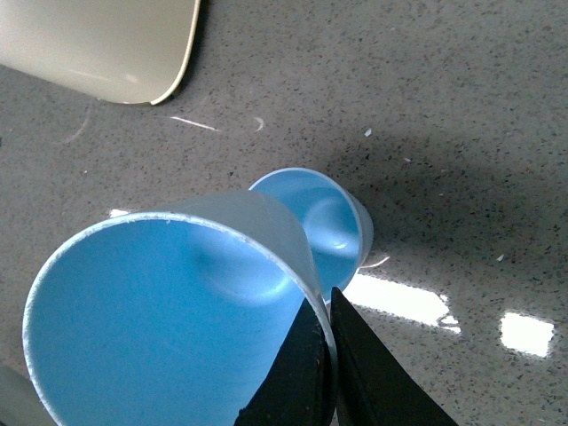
**Question:** Check which of pixel (450, 260) and the held cup at (160, 310) is farther from the camera.
**Answer:** pixel (450, 260)

**Question:** Estimate how far from the lens the standing cup at (324, 217) is.
**Answer:** 257 mm

**Question:** is pixel (352, 375) more distant from the lens than pixel (301, 126)
**Answer:** no

**Question:** Identify the one closer to the camera: pixel (508, 178) or pixel (169, 126).
**Answer:** pixel (508, 178)

**Question:** What distance separates the held cup at (160, 310) from the standing cup at (324, 217)?
**Answer:** 148 mm

**Question:** what depth is pixel (516, 122) at
**Answer:** 216 mm

**Question:** Pixel (106, 207) closer than 800 mm to the lens?
**Answer:** yes

